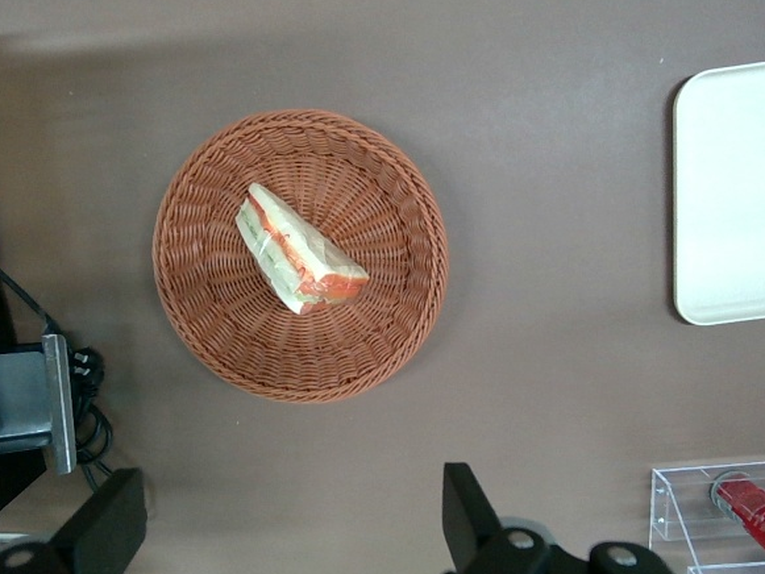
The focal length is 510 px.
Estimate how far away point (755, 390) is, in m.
0.584
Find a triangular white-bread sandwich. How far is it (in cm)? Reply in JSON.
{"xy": [298, 252], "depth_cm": 44.6}
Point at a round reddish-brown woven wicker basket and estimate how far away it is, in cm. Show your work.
Pixel: (208, 328)
Endpoints: (201, 145), (400, 366)
Size in pixels = √((400 − 201)² + (366 − 145)²) = 297 px
True size ≈ 29.0 cm
Depth = focal length × true size / size in pixels = 510 × 29.0 / 297 = 49.8 cm
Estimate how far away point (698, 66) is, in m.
0.509
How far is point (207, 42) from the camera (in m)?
0.511
